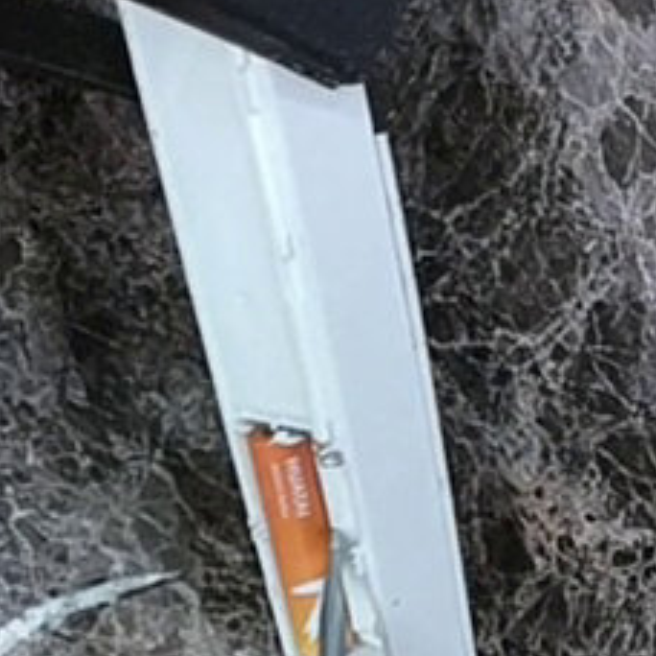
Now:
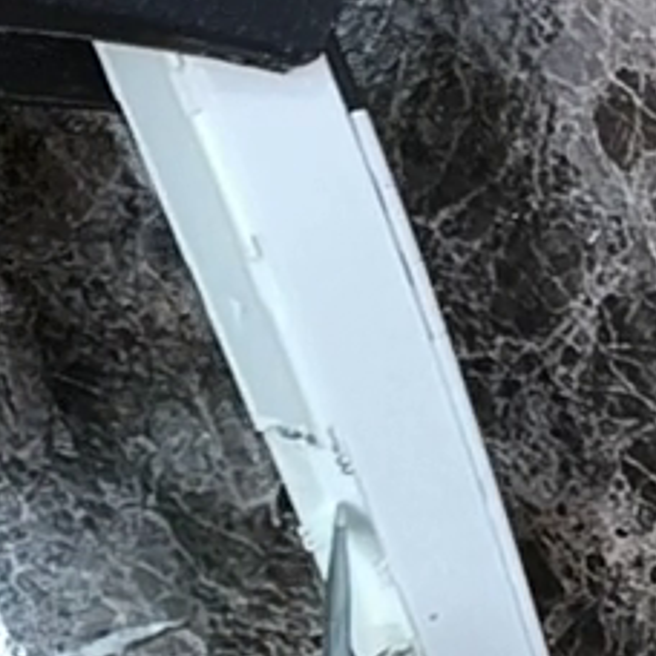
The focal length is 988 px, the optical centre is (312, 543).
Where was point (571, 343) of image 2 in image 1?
[561, 341]
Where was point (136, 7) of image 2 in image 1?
moved
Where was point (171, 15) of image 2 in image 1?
moved
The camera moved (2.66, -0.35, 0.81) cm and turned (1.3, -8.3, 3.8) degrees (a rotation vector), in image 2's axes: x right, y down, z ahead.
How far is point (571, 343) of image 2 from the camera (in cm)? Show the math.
In image 1: (561, 341)
Lens distortion: too large to triangulate
Depth by eye ≈ 17.4 cm
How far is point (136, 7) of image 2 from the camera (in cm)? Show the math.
In image 1: it moved, so can't triangulate
Depth by eye ≈ 9.5 cm
